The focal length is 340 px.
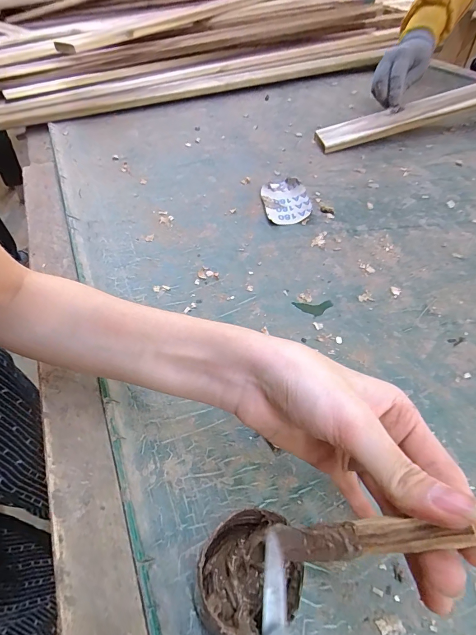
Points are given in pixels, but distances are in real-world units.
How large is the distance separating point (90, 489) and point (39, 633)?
30.54 inches

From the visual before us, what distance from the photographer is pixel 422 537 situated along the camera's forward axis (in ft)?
0.409

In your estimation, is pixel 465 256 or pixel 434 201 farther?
pixel 434 201

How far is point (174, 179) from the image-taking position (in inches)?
20.80

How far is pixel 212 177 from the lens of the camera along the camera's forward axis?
0.522 metres

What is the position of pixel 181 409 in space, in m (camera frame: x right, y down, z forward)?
(-0.046, 0.074, 0.273)

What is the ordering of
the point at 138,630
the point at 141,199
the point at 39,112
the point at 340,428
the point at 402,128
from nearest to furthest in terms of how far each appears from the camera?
the point at 340,428, the point at 138,630, the point at 141,199, the point at 402,128, the point at 39,112

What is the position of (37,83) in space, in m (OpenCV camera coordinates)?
(-0.418, -0.488, 0.709)

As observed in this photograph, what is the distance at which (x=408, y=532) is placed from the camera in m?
0.126

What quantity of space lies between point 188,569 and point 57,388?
0.181 metres

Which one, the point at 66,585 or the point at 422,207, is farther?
the point at 422,207

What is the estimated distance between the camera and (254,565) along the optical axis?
176mm

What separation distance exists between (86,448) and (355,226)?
0.378 meters

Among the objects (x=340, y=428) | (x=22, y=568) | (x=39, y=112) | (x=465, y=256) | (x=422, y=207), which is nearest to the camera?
(x=340, y=428)

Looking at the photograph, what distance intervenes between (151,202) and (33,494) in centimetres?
48.4

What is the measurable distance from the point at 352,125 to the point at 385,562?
23.37 inches

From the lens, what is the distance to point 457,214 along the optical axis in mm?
432

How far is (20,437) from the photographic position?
47.9cm

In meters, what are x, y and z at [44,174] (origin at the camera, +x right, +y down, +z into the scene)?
(-0.317, -0.233, 0.555)

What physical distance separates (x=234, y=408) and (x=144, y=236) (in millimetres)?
314

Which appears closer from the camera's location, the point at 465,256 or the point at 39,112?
the point at 465,256

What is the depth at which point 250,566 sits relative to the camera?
17.6cm

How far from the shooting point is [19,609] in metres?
0.568
